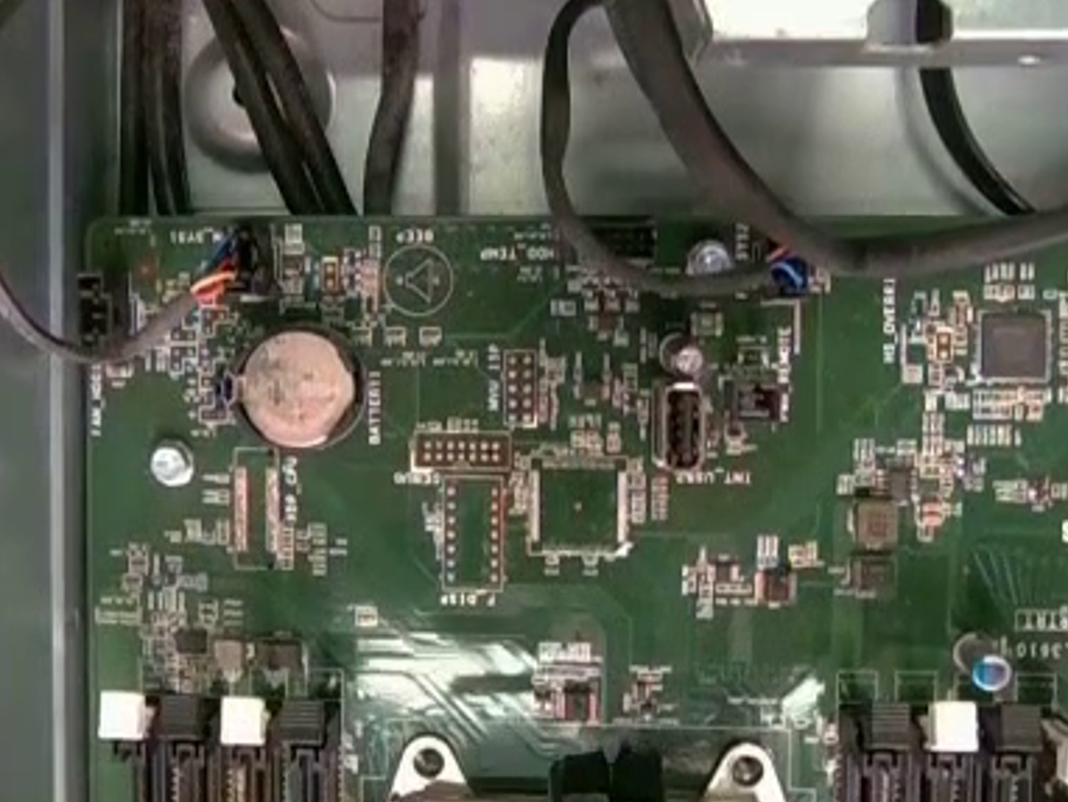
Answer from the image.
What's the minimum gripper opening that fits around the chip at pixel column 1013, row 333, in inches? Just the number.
0.5

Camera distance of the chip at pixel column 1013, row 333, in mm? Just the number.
187

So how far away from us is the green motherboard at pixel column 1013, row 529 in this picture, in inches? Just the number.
7.4

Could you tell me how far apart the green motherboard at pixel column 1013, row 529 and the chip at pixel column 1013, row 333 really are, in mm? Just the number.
33

